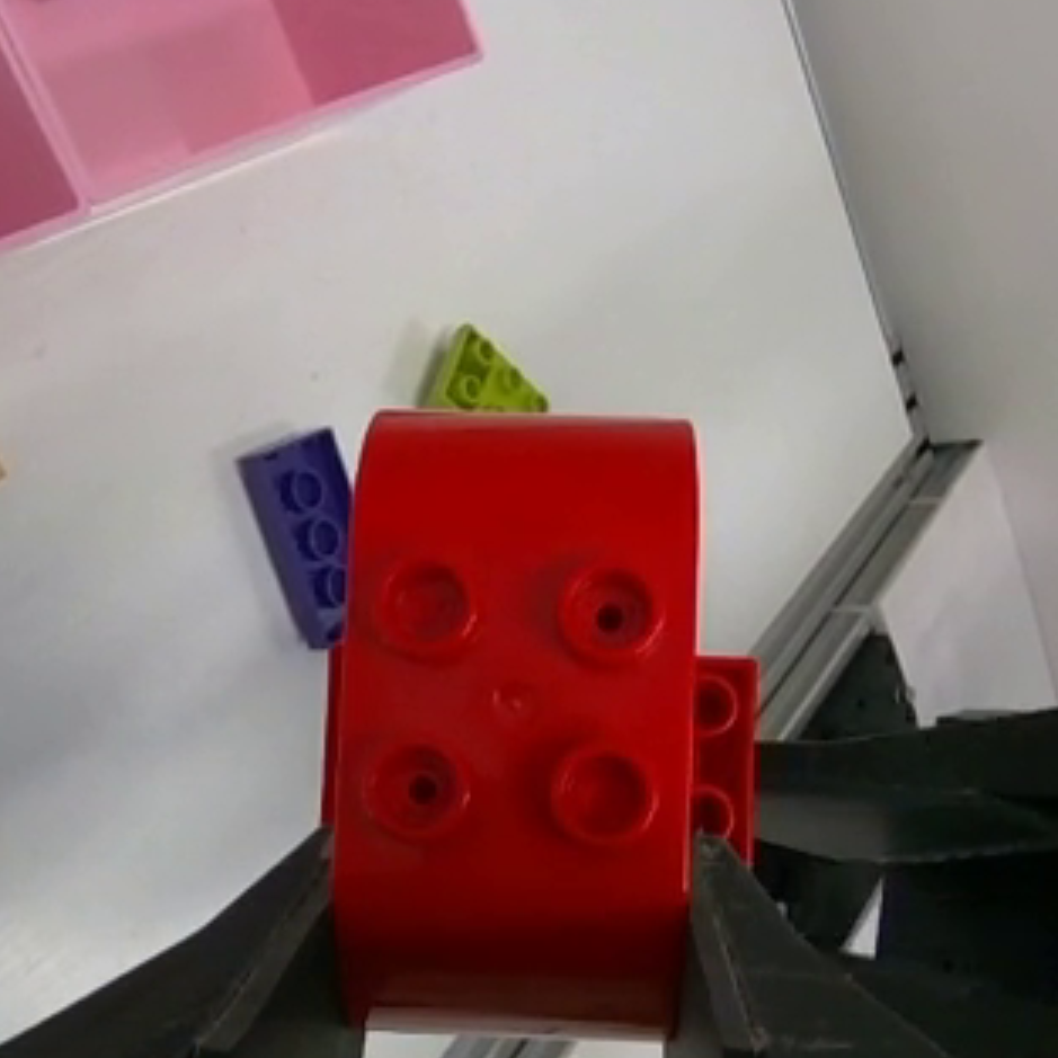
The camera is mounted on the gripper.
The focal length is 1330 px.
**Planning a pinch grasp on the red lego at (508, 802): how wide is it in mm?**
33 millimetres

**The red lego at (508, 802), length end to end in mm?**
58 millimetres

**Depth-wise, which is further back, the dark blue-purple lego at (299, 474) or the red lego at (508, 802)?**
the dark blue-purple lego

